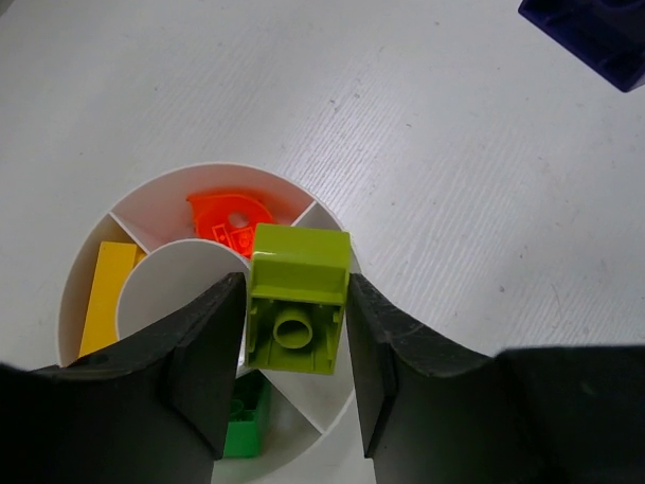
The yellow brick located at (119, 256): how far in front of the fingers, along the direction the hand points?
About 3.8 centimeters.
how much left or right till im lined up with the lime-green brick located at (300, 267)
Roughly 0.3 centimeters to the right for the lime-green brick located at (300, 267).
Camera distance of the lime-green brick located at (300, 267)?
The depth is 13.0 centimeters.
